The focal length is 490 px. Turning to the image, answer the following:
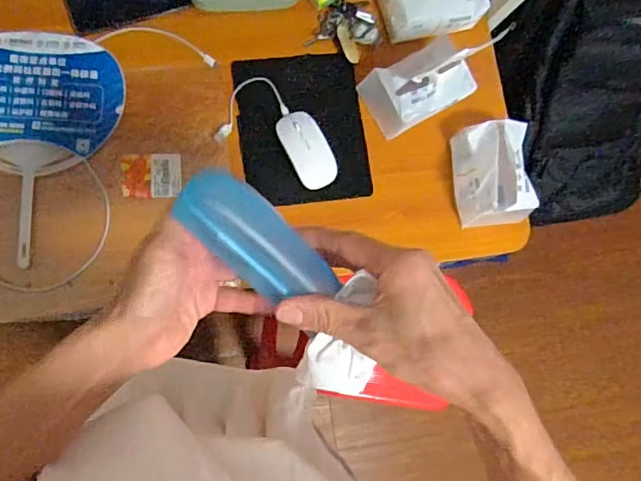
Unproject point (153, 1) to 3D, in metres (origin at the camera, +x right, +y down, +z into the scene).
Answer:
(-0.258, -0.367, 0.732)

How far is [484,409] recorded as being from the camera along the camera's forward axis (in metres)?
0.300

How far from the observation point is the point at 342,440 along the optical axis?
137.2 centimetres

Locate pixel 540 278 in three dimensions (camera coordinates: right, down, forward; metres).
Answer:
(0.693, 0.123, 1.684)

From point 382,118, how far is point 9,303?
0.547 m

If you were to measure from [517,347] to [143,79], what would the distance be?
155.1 cm

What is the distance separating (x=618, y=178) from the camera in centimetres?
105.4

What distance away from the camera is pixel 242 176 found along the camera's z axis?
2.205 ft

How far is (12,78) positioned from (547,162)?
0.896 m

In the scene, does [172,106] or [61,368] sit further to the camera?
[172,106]

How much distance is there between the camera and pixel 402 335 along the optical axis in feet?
1.009

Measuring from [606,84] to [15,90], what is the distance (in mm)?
948

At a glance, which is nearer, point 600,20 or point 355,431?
point 600,20

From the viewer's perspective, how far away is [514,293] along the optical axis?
173.7cm

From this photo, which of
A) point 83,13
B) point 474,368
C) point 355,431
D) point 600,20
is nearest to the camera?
point 474,368

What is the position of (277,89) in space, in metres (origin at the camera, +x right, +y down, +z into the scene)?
(-0.062, -0.212, 0.689)

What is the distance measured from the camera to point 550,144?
0.954 m

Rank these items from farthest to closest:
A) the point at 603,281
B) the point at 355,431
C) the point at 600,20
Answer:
1. the point at 603,281
2. the point at 355,431
3. the point at 600,20

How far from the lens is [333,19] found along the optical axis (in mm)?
708

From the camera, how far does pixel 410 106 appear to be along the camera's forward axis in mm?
668

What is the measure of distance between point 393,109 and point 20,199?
19.78 inches

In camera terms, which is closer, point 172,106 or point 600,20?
point 172,106

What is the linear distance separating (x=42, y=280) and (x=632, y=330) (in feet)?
5.557
